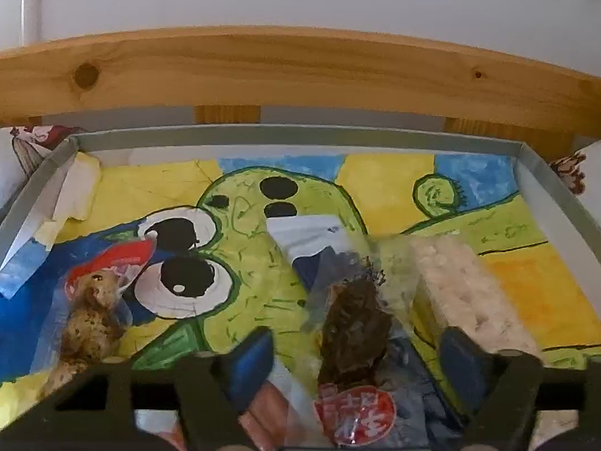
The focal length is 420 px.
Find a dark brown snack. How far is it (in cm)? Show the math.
Position in the image: (355, 329)
Endpoints: (323, 327), (388, 340)
Size in the image = sqrt((388 - 323)^2 + (340 - 327)^2) = 66 px
True size ≈ 2.7 cm
Distance = focal length * true size / size in the image = 420 * 2.7 / 66 = 17.2 cm
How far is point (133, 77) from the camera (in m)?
0.243
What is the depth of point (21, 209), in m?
0.193
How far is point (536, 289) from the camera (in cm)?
23.2
